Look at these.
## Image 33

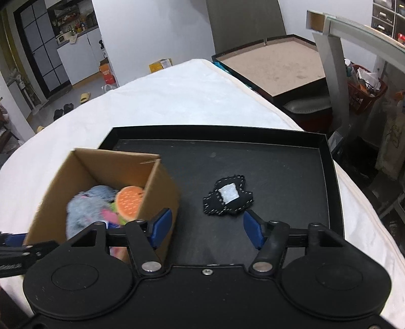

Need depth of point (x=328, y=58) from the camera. 24.4 centimetres
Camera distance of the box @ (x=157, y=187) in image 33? 17.8 centimetres
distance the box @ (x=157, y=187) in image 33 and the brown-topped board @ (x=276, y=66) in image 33 53.5 centimetres
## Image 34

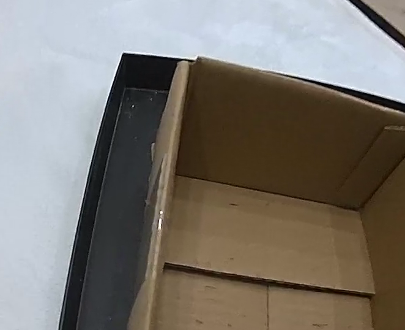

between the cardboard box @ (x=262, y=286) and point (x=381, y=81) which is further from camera Point (x=381, y=81)
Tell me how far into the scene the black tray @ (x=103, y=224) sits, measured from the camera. 27.2 centimetres
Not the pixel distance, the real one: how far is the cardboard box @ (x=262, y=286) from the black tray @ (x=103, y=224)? 10.2 centimetres
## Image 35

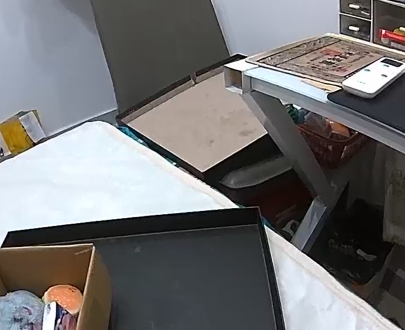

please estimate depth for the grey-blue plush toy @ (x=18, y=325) 39.7 centimetres
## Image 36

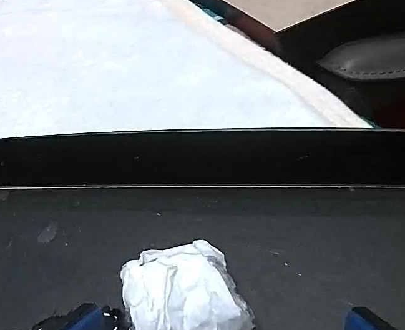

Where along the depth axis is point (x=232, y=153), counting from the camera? 20.5 centimetres
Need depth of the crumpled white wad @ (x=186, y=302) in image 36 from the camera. 14.7 centimetres
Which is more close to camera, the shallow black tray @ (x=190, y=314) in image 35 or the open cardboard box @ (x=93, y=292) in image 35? The open cardboard box
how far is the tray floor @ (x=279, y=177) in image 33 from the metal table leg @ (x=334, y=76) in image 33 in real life 24.7 centimetres
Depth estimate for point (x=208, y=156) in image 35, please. 80.9 centimetres
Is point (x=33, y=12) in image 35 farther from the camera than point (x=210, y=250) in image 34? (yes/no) Yes
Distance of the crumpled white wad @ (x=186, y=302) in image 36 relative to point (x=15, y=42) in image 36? 36.6 centimetres
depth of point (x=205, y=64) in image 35 115.6 centimetres
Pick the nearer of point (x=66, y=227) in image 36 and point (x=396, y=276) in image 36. Point (x=396, y=276) in image 36
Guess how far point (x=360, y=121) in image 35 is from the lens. 44.8 centimetres
